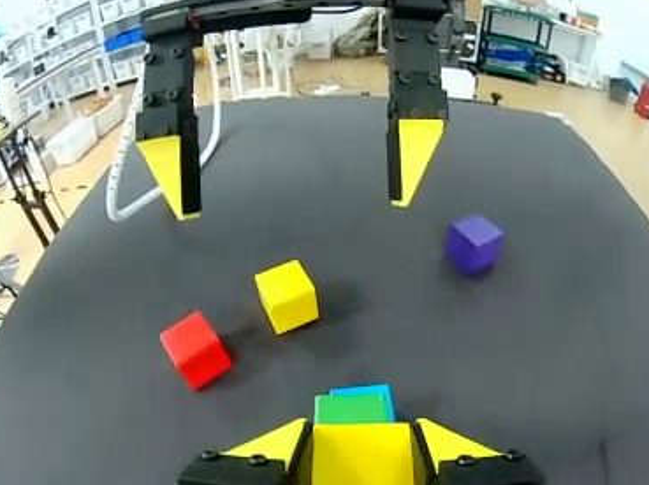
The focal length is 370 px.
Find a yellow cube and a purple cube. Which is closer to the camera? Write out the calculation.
Yellow cube: at (287, 294), depth ≈ 22.3 cm
Purple cube: at (475, 239), depth ≈ 26.1 cm
Comparison: 22.3 < 26.1
Answer: yellow cube
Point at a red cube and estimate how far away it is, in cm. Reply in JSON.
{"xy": [197, 354], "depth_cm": 19.2}
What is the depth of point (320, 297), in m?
0.259
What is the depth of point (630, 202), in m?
0.367
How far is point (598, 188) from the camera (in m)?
0.379
